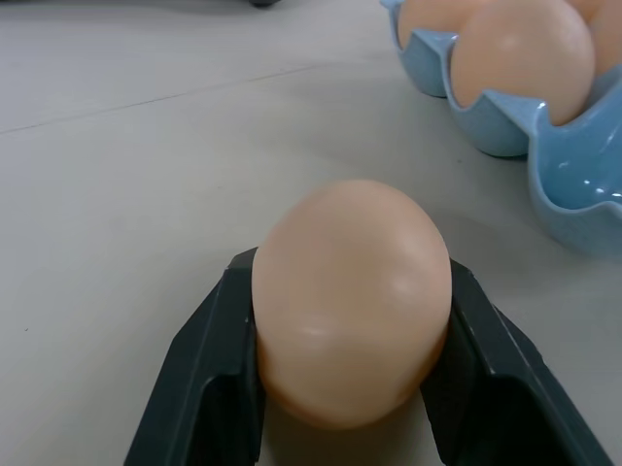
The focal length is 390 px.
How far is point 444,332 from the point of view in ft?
0.215

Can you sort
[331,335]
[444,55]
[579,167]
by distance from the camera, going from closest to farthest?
[331,335] → [579,167] → [444,55]

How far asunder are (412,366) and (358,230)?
0.97 inches

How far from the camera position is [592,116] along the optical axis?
0.096 m

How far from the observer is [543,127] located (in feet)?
0.313

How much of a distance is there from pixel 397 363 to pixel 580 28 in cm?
10.4

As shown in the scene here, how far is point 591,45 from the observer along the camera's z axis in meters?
0.103

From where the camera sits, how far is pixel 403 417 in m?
0.073

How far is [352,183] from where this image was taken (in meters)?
0.077

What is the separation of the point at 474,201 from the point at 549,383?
69mm

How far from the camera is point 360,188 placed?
75mm

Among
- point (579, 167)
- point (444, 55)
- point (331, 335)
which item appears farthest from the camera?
point (444, 55)

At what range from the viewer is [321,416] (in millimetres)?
64

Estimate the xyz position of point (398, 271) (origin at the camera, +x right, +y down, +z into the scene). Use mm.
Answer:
(15, 6, 64)

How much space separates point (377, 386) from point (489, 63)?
3.79 inches

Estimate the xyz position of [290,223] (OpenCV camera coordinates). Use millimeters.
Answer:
(-4, -2, 71)

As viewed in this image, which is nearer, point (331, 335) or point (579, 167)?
point (331, 335)

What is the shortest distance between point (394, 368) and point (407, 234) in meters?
0.023

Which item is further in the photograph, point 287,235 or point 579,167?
point 579,167

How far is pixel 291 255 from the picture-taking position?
67mm

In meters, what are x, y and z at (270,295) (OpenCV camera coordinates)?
(-0.007, 0.011, 0.065)
